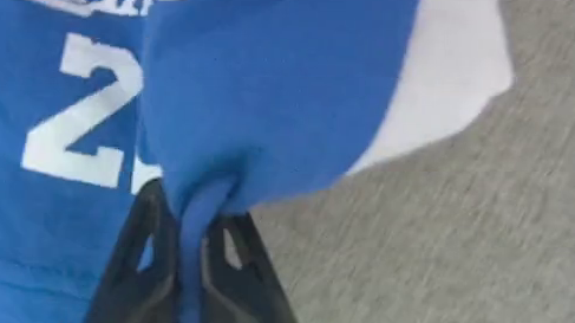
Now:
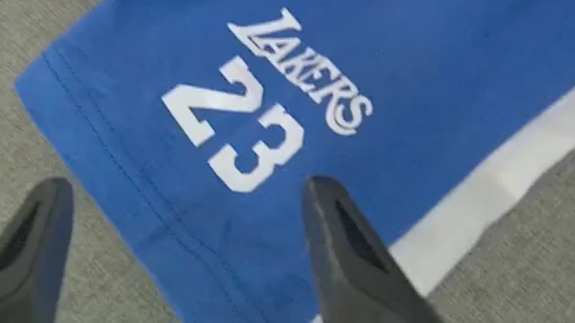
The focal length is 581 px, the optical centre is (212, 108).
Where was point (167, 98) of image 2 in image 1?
moved
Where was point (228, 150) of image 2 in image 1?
moved
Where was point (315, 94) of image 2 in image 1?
moved
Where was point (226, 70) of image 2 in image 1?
moved
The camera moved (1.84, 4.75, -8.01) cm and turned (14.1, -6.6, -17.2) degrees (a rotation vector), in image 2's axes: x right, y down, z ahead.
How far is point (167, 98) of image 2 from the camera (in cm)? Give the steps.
In image 1: it moved, so can't triangulate
Depth by eye ≈ 19.4 cm
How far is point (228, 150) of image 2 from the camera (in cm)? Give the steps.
In image 1: it moved, so can't triangulate
Depth by eye ≈ 19.0 cm
